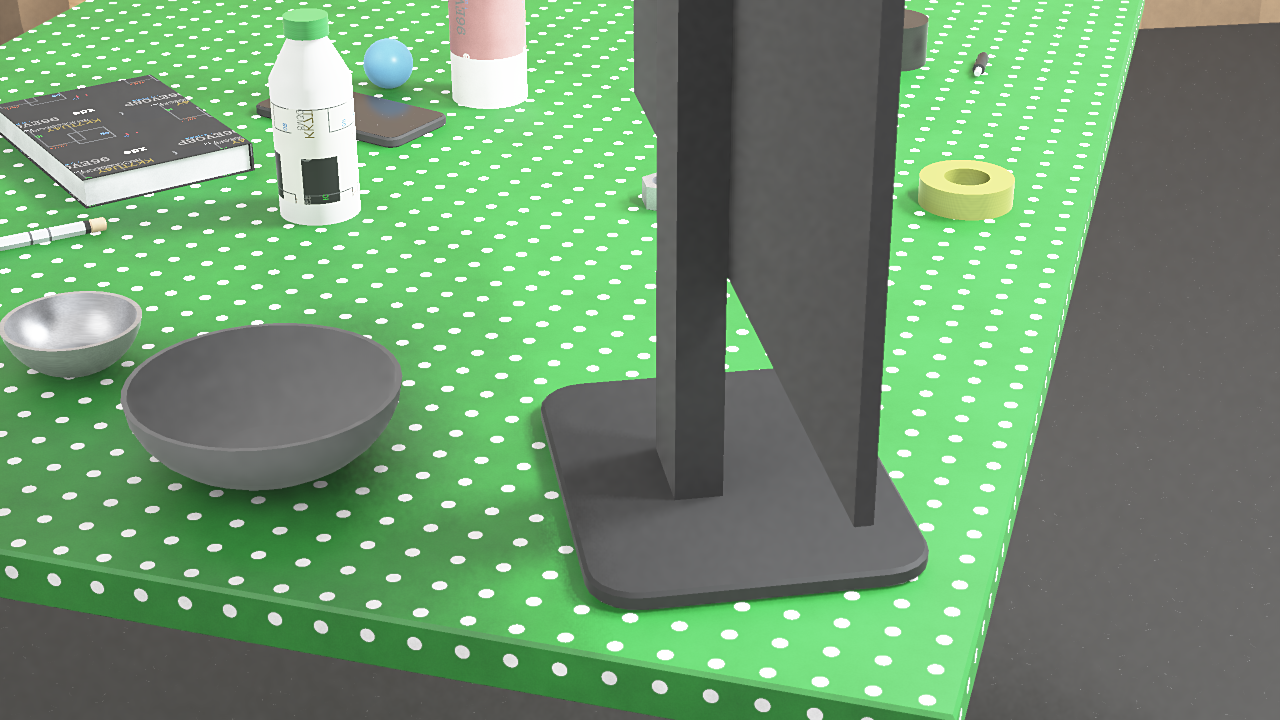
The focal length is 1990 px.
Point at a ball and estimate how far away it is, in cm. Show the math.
Position in the image: (388, 63)
Endpoints: (388, 39), (388, 88)
Span in pixels = 88 − 39 = 49 px
Real span ≈ 3.9 cm
Distance = focal length × real span ÷ span in pixels = 1990 × 3.9 ÷ 49 = 158.4 cm
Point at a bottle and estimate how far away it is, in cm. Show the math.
Position in the image: (313, 124)
Endpoints: (272, 120), (353, 113)
Span in pixels = √((353 − 272)² + (120 − 113)²) = 81 px
Real span ≈ 5.4 cm
Distance = focal length × real span ÷ span in pixels = 1990 × 5.4 ÷ 81 = 132.7 cm
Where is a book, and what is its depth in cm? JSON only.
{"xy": [123, 140], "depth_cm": 144.2}
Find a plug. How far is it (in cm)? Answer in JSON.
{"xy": [980, 64], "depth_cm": 163.2}
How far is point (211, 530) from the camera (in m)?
1.005
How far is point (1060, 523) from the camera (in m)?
2.801
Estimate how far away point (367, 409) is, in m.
1.085
